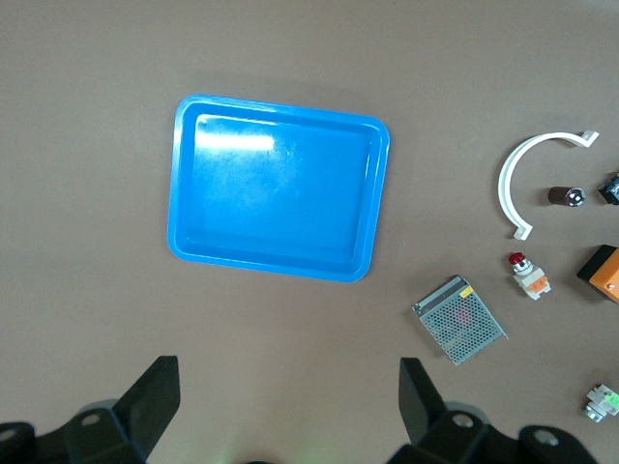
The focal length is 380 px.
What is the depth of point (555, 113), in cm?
59.3
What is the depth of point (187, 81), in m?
0.59
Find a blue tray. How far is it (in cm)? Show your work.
Position in the image: (280, 104)
Opposite edges: (171, 174), (380, 202)
Apparent size = sqrt((380 - 171)^2 + (202 - 174)^2) = 211 px
Actual size: about 33.5 cm
Distance from the camera = focal length * actual size / apparent size = 380 * 33.5 / 211 = 60.3 cm
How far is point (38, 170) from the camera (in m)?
0.62
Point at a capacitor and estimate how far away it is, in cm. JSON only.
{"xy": [566, 196], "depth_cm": 57.0}
